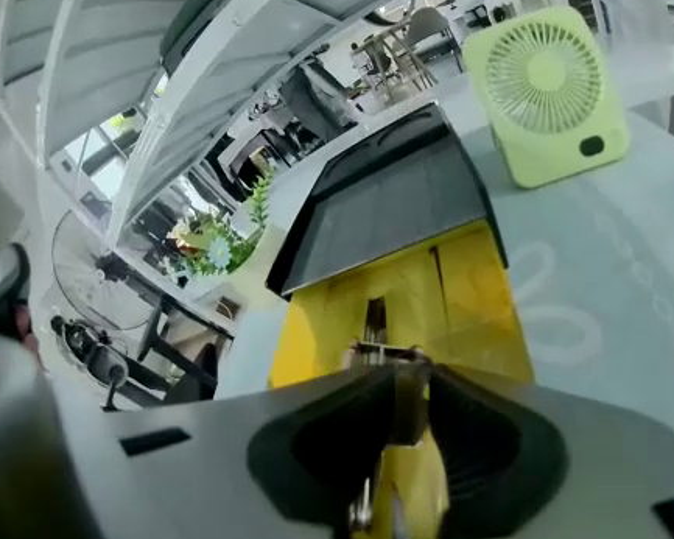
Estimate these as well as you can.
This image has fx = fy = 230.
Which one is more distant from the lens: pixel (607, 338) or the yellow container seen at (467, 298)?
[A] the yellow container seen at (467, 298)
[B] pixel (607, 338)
A
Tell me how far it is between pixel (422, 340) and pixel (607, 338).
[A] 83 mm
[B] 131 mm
B
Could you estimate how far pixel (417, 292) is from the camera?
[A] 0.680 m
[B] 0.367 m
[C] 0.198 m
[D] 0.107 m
C
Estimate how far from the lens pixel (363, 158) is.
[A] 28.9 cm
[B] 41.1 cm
A
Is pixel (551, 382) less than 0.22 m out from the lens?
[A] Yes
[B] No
A
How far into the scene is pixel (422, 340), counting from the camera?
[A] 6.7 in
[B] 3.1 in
A
